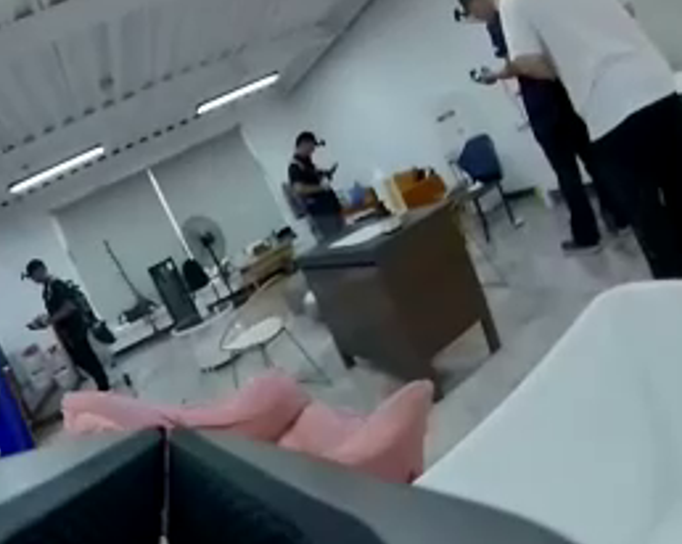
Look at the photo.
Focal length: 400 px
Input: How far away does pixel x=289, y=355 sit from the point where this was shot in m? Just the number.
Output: 2.94
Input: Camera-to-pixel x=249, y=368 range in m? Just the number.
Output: 3.11
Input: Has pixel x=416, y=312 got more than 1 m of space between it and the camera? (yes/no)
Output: Yes
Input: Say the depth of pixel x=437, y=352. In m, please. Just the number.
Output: 1.82
